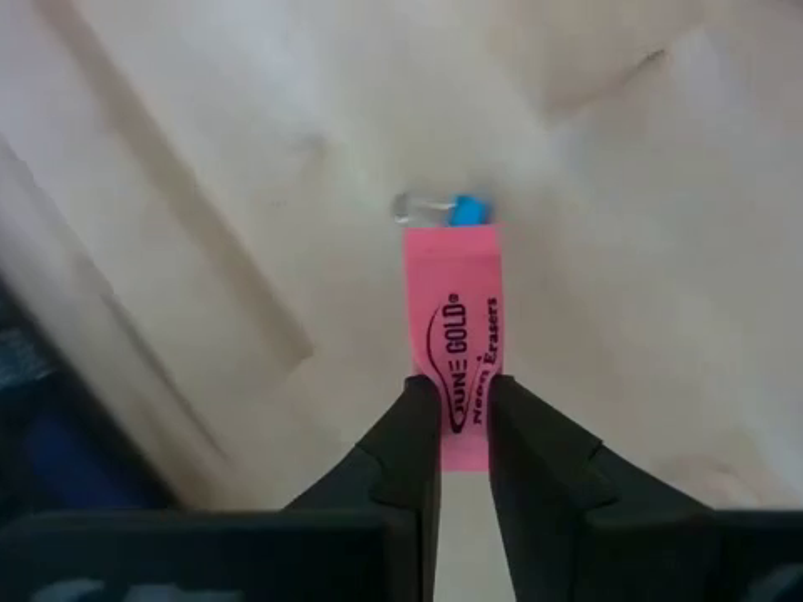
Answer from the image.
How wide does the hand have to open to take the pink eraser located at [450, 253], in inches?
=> 0.7 inches.
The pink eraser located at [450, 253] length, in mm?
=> 50 millimeters.
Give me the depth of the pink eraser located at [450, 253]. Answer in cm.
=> 11.2 centimeters.
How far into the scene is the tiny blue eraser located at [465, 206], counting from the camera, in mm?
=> 147 millimeters.
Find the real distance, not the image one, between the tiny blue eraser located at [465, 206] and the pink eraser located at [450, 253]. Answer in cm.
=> 3.9 centimeters.
